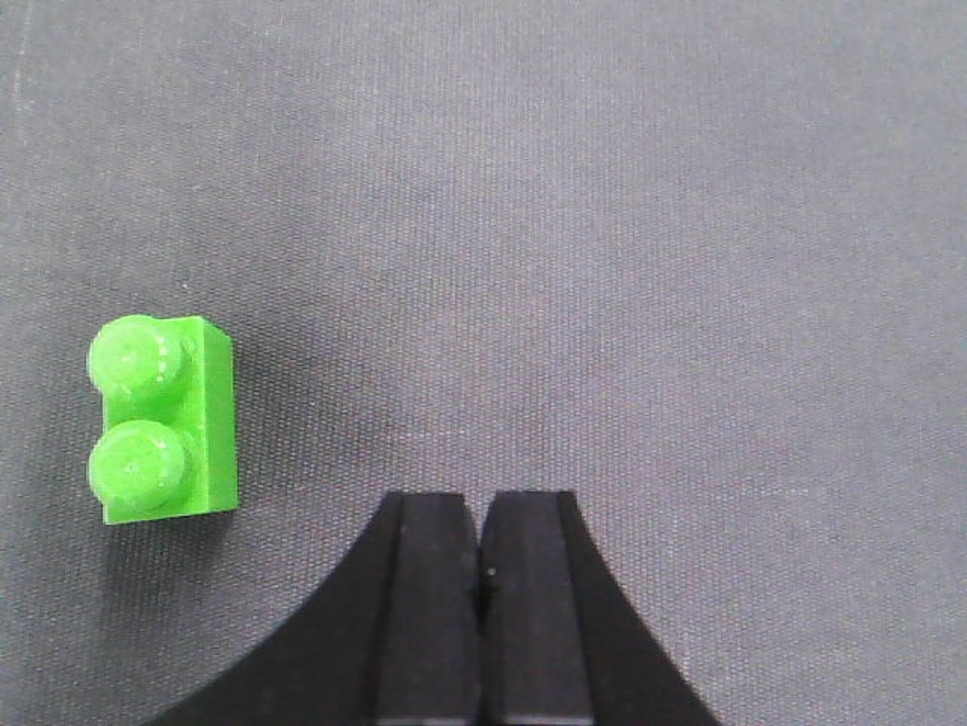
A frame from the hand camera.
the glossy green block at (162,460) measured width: 43 mm
